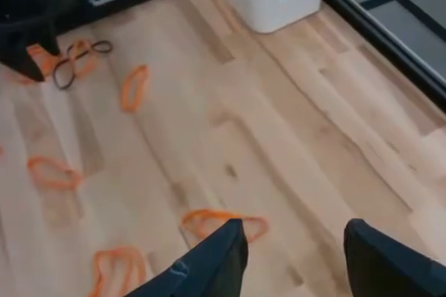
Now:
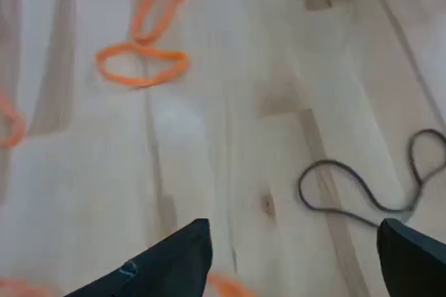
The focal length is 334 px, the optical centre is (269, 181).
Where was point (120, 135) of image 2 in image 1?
[137, 161]
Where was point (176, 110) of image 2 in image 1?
[164, 139]
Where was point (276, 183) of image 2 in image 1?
[232, 159]
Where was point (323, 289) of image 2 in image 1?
[272, 200]
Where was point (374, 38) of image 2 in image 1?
[263, 69]
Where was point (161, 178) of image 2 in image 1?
[169, 175]
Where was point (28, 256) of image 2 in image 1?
[109, 236]
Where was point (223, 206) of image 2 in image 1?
[207, 179]
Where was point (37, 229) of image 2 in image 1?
[109, 222]
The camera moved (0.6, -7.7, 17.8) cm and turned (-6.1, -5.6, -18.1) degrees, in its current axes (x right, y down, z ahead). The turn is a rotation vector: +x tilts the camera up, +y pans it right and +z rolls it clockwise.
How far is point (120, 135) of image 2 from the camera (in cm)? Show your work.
Match in image 1: (137, 161)
Lens distortion: small
Without the rotation = (137, 161) rotated by (6.1, 5.6, 18.1) degrees = (189, 92)
Parallax in x = 189 - 120 = 69 px
Pixels from centre = 189 - 269 = -80 px
Depth = (focal length × move right - pixels from centre × move ahead) / parallax = (334 × 0.6 - (-80) × 17.8) / 69 = (200.4 - (-1424)) / 69 = 1624.4 / 69 = 23.5 cm
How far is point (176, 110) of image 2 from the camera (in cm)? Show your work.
Match in image 1: (164, 139)
Lens distortion: small
Without the rotation = (164, 139) rotated by (6.1, 5.6, 18.1) degrees = (220, 78)
Parallax in x = 220 - 176 = 44 px
Pixels from centre = 220 - 269 = -49 px
Depth = (focal length × move right - pixels from centre × move ahead) / parallax = (334 × 0.6 - (-49) × 17.8) / 44 = (200.4 - (-872.2)) / 44 = 1072.6 / 44 = 24.4 cm
